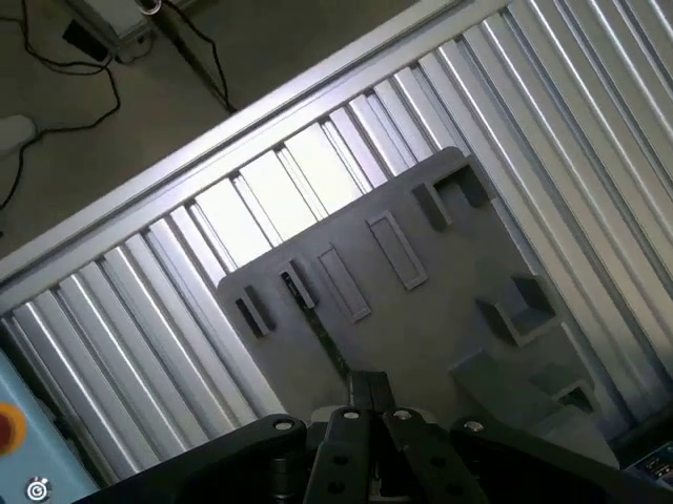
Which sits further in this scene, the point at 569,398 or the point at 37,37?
the point at 37,37

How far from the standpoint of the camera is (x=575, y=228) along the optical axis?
0.32m

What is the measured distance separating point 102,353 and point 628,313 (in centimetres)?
40.5

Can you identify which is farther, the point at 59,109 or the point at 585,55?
the point at 59,109

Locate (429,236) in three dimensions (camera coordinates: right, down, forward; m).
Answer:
(0.069, -0.015, 0.304)

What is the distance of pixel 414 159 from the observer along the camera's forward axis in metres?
0.31

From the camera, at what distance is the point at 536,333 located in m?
0.27

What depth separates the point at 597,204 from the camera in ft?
1.03

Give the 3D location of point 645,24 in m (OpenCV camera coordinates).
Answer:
(0.238, -0.179, 0.315)

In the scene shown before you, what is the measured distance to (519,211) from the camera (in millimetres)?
313

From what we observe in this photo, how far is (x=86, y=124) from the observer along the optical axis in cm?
115.3

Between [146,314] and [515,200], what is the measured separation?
292 mm

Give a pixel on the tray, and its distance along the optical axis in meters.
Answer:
(421,315), 0.304 meters

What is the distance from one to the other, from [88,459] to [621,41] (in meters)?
0.52

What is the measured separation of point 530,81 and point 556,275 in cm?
15.0

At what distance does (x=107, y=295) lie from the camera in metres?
0.31

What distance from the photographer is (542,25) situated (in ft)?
1.03

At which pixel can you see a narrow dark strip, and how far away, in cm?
(323, 334), 30.1 cm

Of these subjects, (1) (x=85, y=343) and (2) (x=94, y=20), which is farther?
(2) (x=94, y=20)
